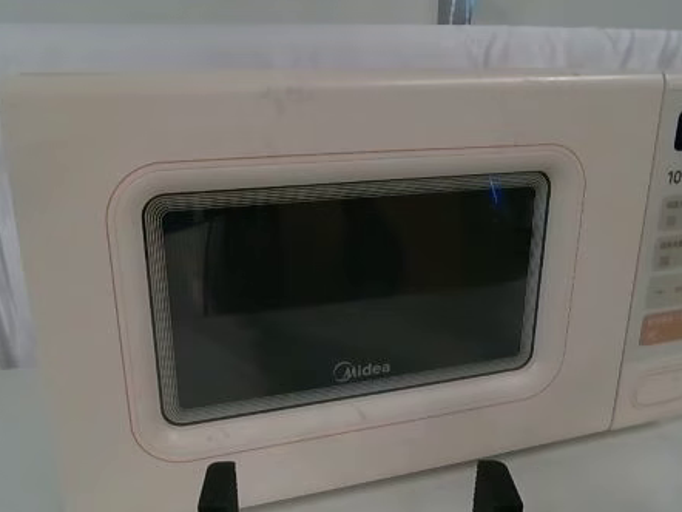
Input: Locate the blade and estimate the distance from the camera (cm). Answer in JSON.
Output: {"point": null, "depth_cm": null}
Input: What's the length of the vector from pixel [608, 278] to pixel [537, 252] (cm)? Answer in JSON.
Output: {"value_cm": 5.5}
Input: i need the depth for the microwave door at [347, 295]
Give it in cm. Answer in JSON.
Output: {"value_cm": 33.4}
Input: Checking: how far is pixel [415, 233] from pixel [60, 16] (cm)? Answer in JSON.
Output: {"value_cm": 65.4}
